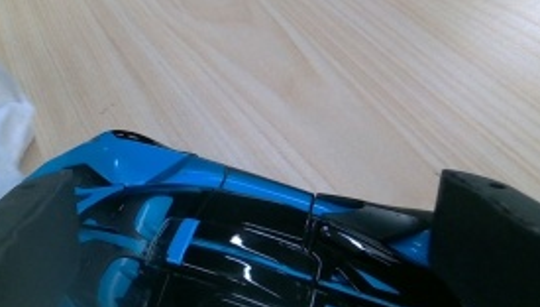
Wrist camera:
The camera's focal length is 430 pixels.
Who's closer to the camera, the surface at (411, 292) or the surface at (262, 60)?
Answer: I'd say the surface at (411, 292).
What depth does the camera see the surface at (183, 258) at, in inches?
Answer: Looks like 3.5 in.
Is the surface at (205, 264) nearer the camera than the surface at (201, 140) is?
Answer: yes
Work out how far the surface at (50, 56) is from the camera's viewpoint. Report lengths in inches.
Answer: Its depth is about 7.2 in.
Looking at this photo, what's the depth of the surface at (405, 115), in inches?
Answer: It's about 6.8 in away.
